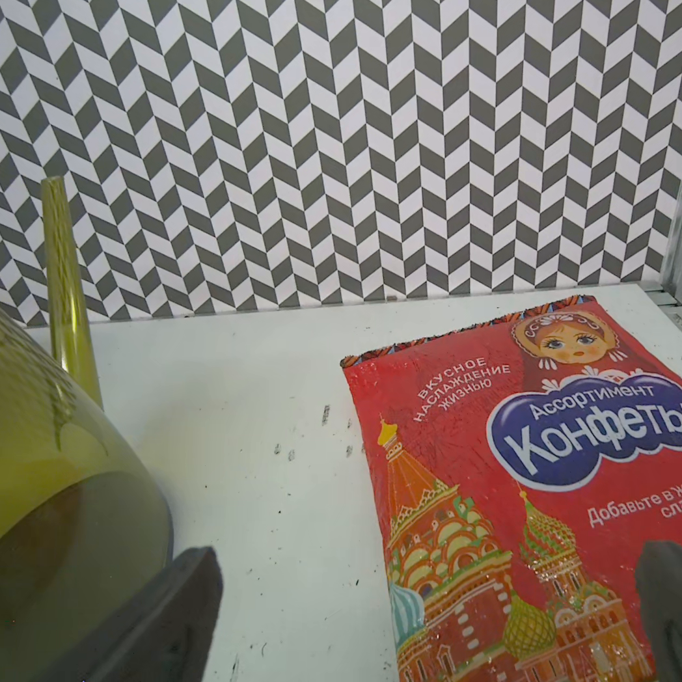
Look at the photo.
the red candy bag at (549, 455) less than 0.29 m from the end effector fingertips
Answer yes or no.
Yes.
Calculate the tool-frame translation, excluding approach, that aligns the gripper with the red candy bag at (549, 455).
0.070 m to the right and 0.075 m down.
